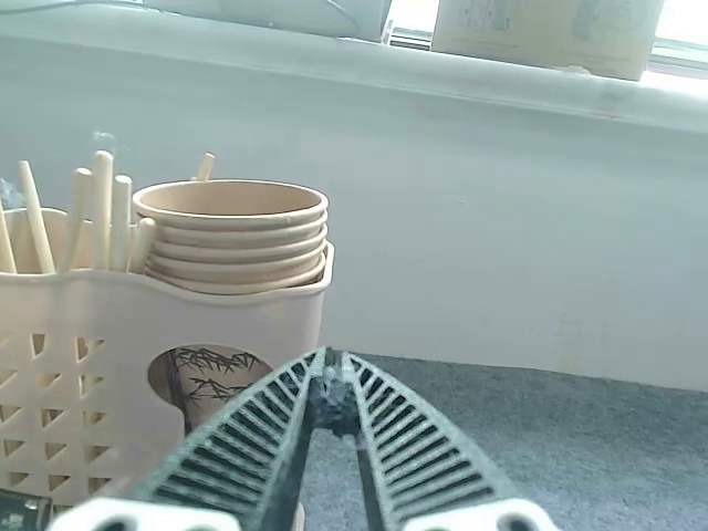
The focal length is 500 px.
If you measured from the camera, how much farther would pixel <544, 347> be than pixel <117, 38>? 89 millimetres.
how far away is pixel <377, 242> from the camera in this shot 456 millimetres.
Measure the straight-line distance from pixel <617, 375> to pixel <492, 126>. 272 millimetres.
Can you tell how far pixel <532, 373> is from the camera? 483 millimetres.
